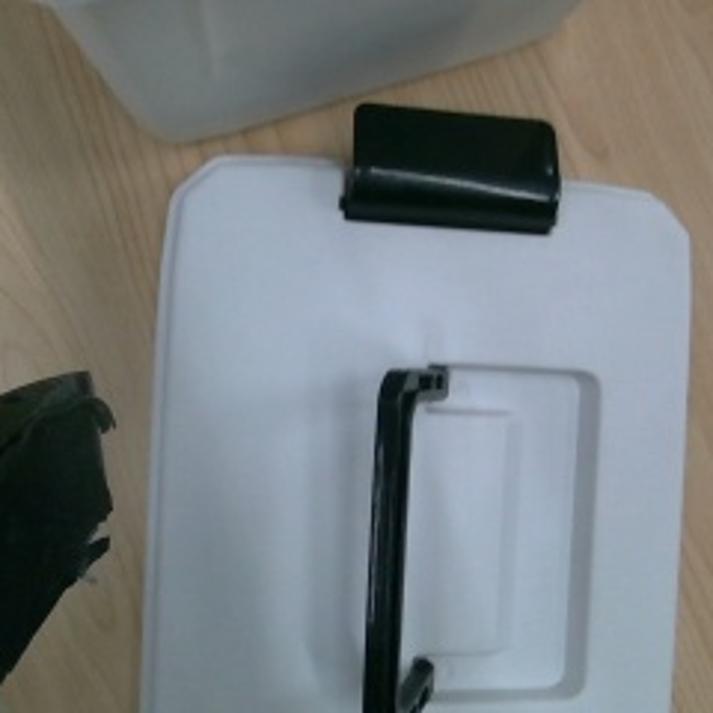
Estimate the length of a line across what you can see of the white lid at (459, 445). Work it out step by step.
Physical span: about 17.4 cm
Opposite edges: (152, 432), (680, 456)
Span in the image = sqrt((680 - 152)^2 + (456 - 432)^2) = 529 px
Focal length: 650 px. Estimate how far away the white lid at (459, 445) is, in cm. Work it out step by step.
Depth = focal length * physical span / span in the image = 650 * 17.4 / 529 = 21.4 cm
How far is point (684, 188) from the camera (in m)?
0.246
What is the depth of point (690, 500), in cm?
24.7
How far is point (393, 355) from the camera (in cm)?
20.5
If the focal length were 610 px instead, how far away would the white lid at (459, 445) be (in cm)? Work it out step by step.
Depth = focal length * physical span / span in the image = 610 * 17.4 / 529 = 20.1 cm
